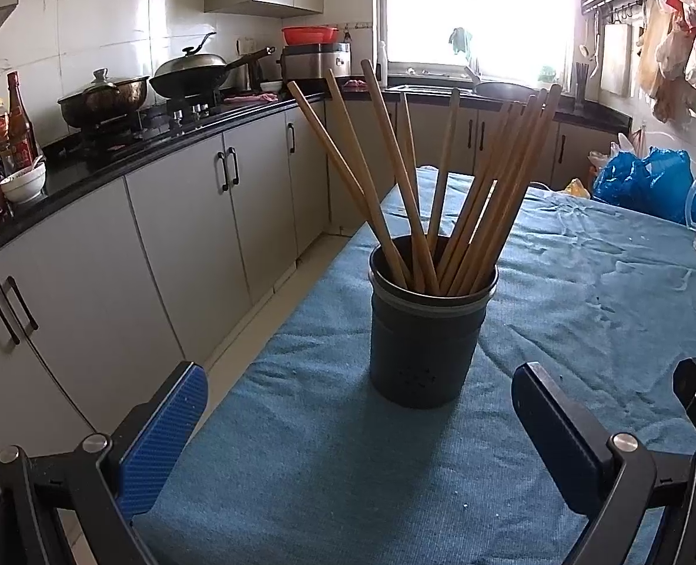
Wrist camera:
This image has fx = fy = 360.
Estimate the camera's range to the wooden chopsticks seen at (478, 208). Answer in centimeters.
approximately 22.9 cm
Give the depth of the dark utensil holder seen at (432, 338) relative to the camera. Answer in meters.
approximately 0.204 m
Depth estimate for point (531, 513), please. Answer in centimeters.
approximately 16.5 cm
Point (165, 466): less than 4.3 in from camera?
yes
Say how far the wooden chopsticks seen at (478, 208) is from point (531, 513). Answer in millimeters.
approximately 204 mm
